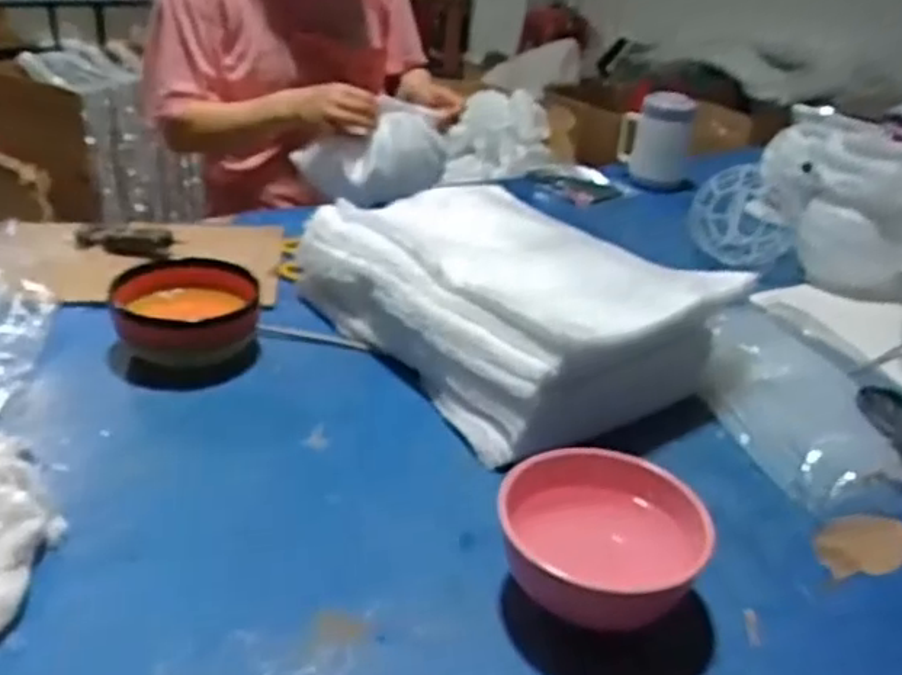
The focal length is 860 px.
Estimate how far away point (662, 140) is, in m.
1.435
